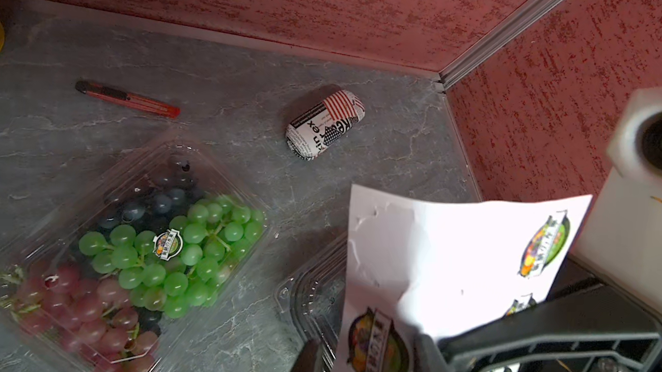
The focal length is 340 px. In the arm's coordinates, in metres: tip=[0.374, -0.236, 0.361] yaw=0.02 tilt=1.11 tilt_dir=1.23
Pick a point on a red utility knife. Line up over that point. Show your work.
Red utility knife: at (102, 92)
Where the gripper would land: (368, 352)
Offset right in the picture: about -0.134 m
Offset up in the picture: about 0.250 m
Picture right, in the arm's axes = (cos(yaw), sin(yaw)) = (cos(0.02), sin(0.02)) = (1.000, 0.020)
Picture up, in the arm's axes = (-sin(yaw), cos(yaw)) = (-0.020, 1.000)
Move = offset right * picture right + offset up * picture up = -0.134 * (1.000, 0.020) + 0.250 * (-0.020, 1.000) = (-0.139, 0.247) m
Goal = tip + move = (0.374, -0.236) + (-0.139, 0.247) = (0.235, 0.011) m
Distance to move = sqrt((-0.139)^2 + 0.247^2) = 0.283 m
Lined up to begin with (within 0.02 m)? 0.283 >= 0.02, so no
